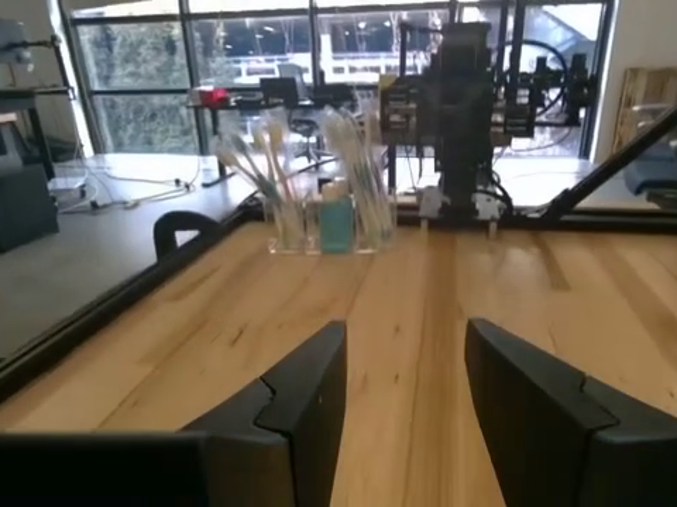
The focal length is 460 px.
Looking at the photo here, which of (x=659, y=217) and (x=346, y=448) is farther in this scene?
(x=659, y=217)

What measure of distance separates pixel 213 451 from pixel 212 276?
0.579 m

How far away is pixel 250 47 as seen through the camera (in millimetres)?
4542

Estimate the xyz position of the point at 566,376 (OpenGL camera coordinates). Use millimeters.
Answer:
(37, -20, -71)

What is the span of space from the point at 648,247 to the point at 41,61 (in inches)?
185.99

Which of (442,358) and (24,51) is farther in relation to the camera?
(24,51)

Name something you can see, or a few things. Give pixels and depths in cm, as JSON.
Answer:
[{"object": "toothbrushes", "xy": [272, 142], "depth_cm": 60.0}]

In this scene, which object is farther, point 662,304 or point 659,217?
point 659,217

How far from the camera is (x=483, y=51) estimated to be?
20.75 inches

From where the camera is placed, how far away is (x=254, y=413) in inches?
2.47

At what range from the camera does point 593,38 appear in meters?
4.073

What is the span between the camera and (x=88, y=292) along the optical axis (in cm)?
251.6

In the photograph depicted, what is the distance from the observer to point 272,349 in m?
0.428

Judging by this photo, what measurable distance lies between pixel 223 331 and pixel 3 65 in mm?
4419

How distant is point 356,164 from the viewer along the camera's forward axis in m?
0.607

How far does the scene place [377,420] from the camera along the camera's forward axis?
0.333 metres

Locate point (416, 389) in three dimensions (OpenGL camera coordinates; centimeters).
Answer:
(6.3, -11.0, -36.3)

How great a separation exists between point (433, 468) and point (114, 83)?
223.40 inches
